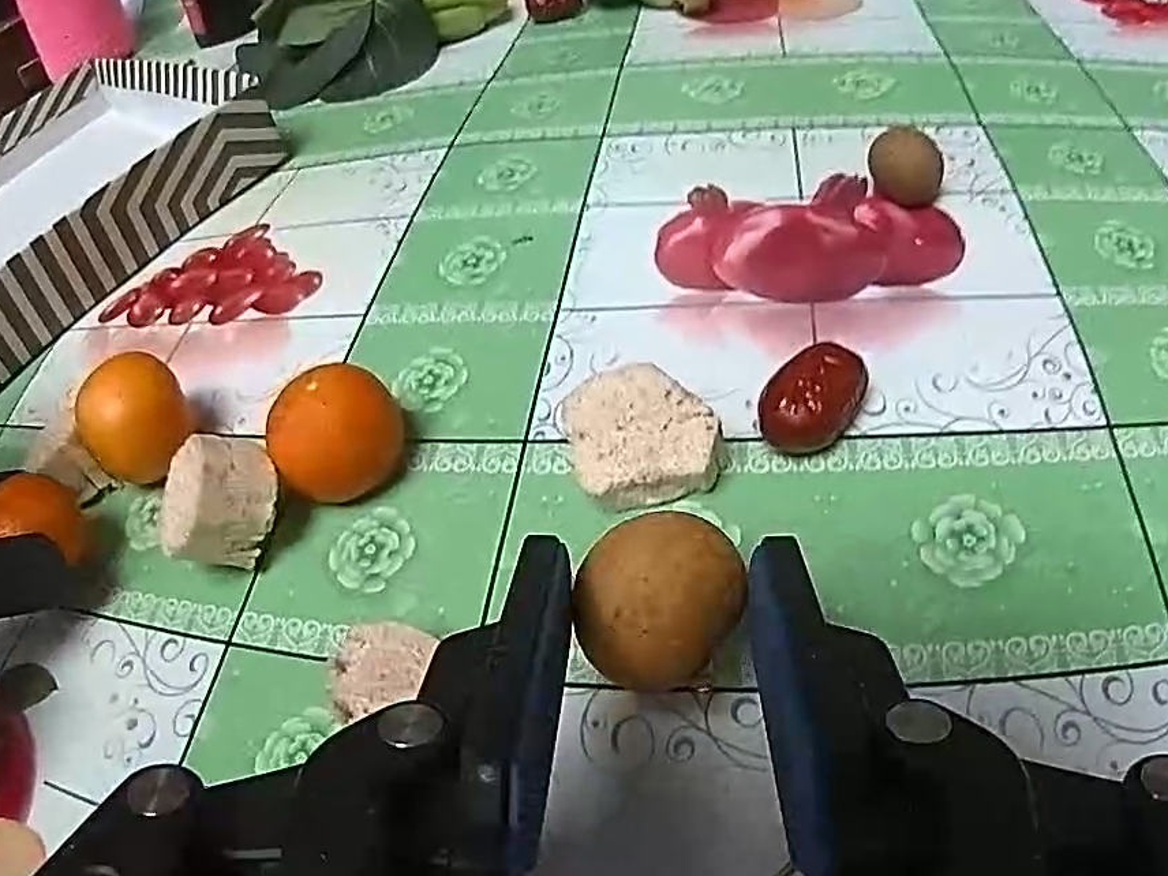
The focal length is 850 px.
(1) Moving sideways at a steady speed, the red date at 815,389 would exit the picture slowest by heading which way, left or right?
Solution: Left
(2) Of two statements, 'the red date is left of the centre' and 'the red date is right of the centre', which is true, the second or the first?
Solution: The second
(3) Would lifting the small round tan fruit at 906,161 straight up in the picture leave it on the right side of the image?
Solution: Yes
